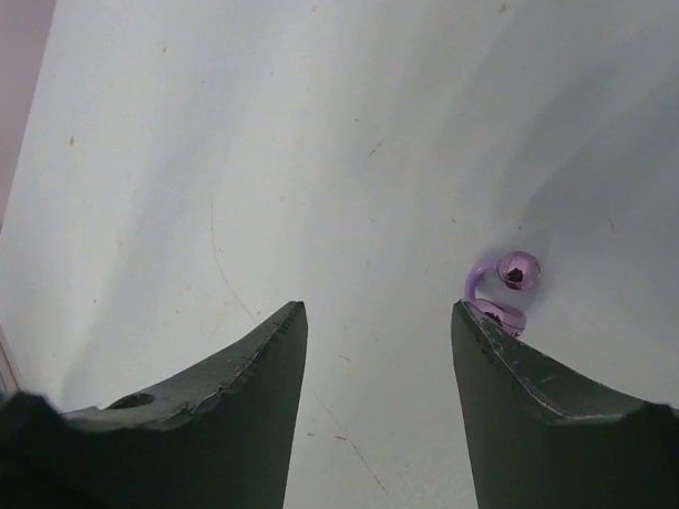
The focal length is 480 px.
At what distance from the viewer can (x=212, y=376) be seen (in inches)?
3.47

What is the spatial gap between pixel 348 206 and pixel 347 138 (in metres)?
0.03

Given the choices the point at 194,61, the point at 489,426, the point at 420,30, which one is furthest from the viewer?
the point at 194,61

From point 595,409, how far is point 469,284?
0.339 feet

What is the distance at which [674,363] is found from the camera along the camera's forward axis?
126 mm

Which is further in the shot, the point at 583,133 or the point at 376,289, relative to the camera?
the point at 376,289

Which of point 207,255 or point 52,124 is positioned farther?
point 52,124

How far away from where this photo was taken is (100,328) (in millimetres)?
358

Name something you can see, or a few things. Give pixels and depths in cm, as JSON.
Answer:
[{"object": "purple earbud", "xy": [518, 269], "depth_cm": 14.9}]

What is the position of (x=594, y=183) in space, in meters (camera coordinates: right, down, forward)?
(0.077, -0.021, 0.137)

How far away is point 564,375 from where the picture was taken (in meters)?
0.09

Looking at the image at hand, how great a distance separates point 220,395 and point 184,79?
0.763 ft

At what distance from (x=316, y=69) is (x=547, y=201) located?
0.375ft

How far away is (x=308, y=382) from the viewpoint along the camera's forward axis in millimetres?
223

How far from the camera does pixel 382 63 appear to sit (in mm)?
182

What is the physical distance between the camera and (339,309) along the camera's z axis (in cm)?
20.7

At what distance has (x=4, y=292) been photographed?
0.48 m

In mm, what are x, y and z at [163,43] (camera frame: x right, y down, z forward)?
(-99, -119, 277)
